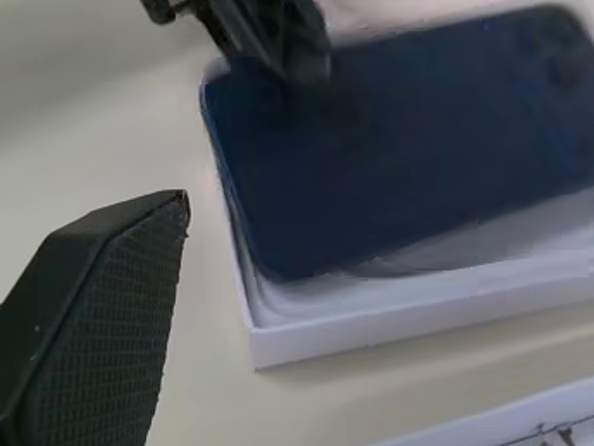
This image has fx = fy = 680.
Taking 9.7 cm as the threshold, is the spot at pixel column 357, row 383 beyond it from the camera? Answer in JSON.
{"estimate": true}
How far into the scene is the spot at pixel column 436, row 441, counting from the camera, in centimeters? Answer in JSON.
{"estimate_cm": 19.6}
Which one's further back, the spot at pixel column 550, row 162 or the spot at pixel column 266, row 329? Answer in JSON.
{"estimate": "spot at pixel column 550, row 162"}
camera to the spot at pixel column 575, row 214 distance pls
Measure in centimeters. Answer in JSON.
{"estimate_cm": 24.9}
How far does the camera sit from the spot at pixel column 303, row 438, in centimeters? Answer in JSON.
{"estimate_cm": 20.2}
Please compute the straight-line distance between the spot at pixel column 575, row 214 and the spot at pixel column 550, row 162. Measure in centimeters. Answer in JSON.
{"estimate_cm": 2.2}
